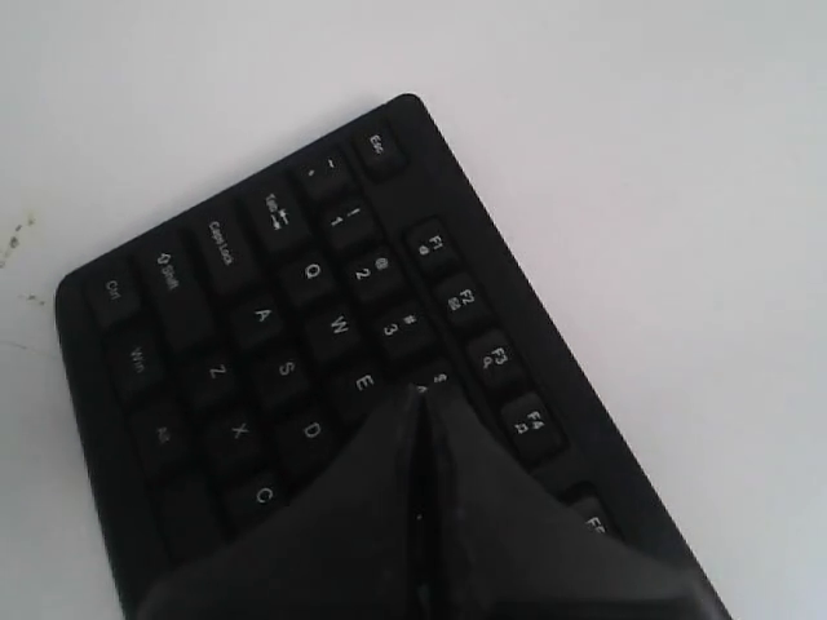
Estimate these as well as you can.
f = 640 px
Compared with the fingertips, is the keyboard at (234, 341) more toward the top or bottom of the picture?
The keyboard at (234, 341) is nearer the top of the picture than the fingertips.
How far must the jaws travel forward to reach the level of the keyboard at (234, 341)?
The keyboard at (234, 341): 76mm.
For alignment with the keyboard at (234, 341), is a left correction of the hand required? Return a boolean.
True
